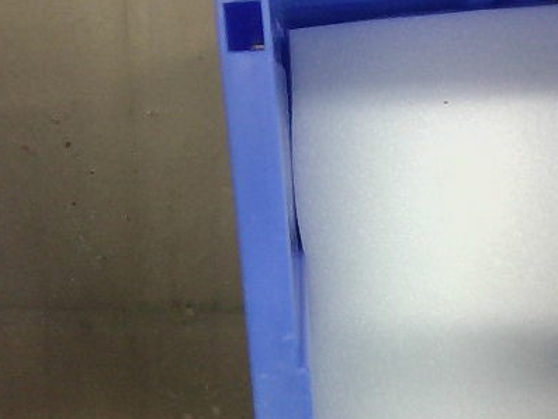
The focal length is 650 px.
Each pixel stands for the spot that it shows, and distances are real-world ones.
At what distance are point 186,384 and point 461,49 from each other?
18.7cm

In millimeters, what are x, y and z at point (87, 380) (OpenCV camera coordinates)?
(-88, 79, 296)

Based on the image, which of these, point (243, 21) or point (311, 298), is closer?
point (243, 21)

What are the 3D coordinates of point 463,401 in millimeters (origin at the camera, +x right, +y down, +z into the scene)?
(83, 86, 286)

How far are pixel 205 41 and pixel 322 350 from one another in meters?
0.140

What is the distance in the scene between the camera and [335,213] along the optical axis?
0.275m

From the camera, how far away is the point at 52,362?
0.295m

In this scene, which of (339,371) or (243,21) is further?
(339,371)

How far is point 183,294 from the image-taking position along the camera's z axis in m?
0.287

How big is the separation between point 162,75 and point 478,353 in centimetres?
18.1

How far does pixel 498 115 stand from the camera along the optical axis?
266 mm

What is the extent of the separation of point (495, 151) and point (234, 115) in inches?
5.85

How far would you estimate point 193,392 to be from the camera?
0.295m

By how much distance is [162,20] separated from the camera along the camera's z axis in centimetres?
26.8

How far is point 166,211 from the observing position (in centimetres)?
28.1

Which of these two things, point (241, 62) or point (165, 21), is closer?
point (241, 62)

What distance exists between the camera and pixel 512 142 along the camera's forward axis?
26.8 centimetres

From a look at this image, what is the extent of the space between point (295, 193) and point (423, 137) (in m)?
0.057

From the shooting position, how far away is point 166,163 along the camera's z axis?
0.277m

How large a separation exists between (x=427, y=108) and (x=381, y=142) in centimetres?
2.3

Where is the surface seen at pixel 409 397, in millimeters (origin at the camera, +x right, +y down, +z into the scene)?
(59, 84, 287)
